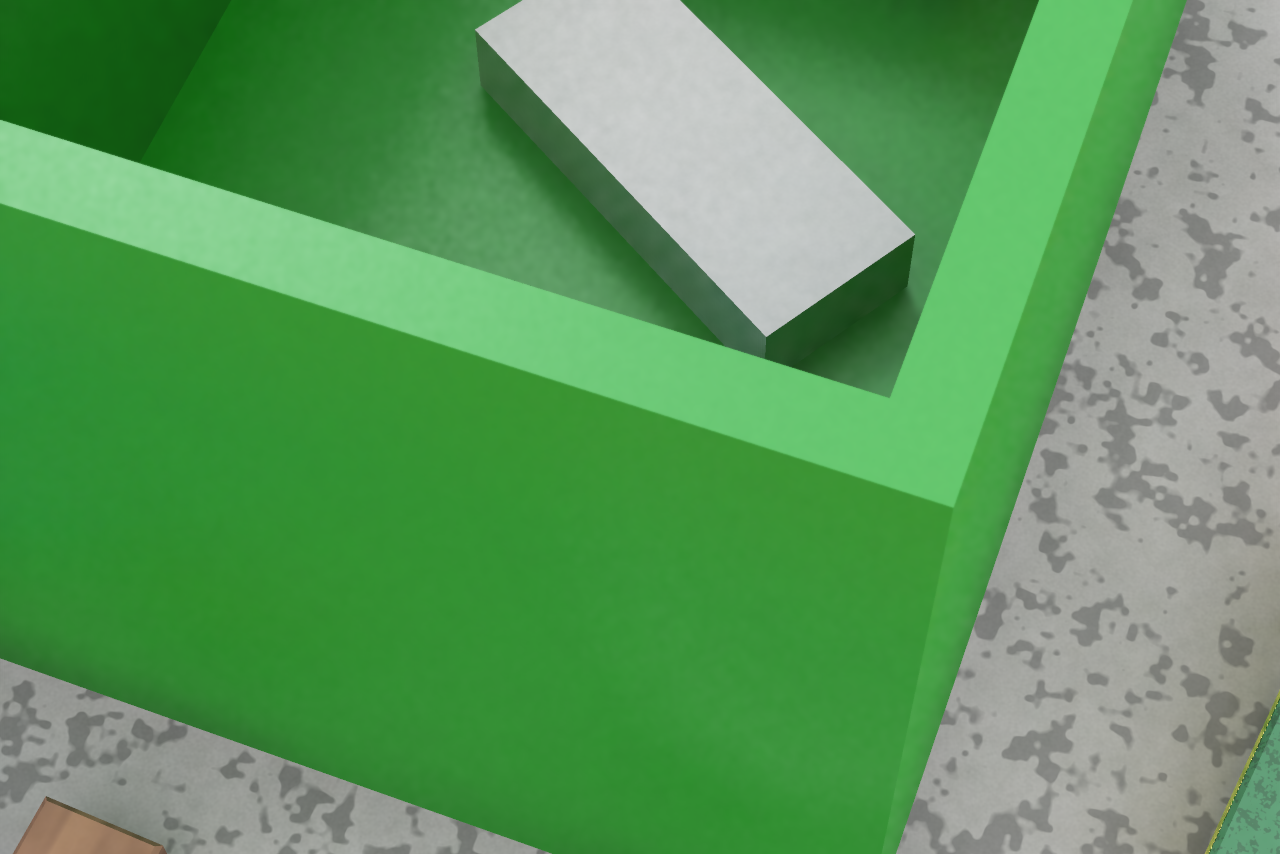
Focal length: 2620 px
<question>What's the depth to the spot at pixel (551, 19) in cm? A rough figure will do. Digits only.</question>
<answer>52</answer>
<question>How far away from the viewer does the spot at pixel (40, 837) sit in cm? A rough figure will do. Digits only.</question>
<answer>45</answer>
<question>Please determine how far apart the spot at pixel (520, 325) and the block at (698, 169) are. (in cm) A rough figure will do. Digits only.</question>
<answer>20</answer>
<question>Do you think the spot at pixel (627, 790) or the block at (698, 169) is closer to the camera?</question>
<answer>spot at pixel (627, 790)</answer>
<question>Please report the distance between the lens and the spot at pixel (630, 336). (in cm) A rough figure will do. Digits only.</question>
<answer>31</answer>
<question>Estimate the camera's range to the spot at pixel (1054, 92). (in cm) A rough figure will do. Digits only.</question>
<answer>33</answer>
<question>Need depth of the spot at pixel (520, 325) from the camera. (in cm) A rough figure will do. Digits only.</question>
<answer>32</answer>
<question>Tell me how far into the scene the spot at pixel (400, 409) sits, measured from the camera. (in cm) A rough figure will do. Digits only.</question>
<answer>33</answer>
